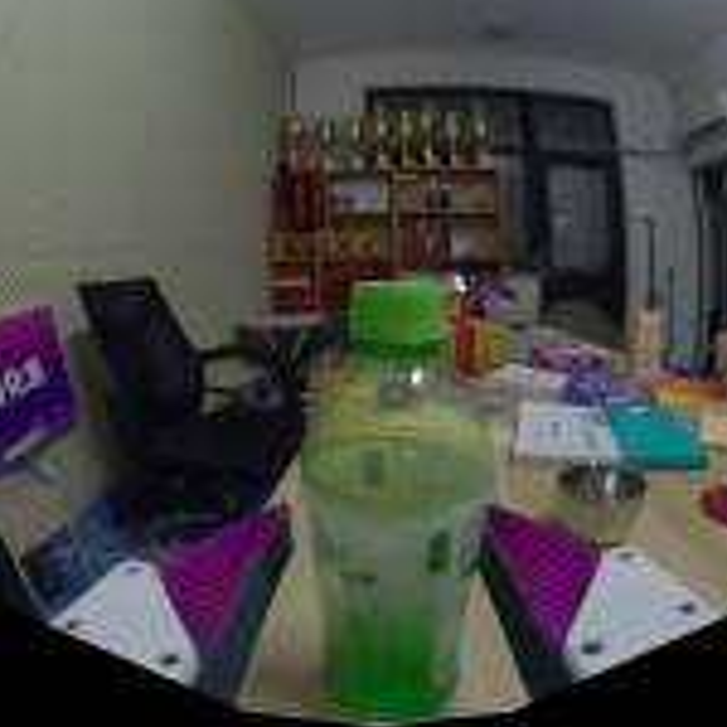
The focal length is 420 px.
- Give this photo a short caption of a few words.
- Green bottle between purple gripper fingers
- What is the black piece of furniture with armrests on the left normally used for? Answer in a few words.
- Sitting on
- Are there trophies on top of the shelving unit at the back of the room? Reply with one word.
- Yes
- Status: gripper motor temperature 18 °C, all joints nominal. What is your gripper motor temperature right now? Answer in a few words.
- 18 °C
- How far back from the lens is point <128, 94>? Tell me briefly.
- Depth: 1.17 metres.
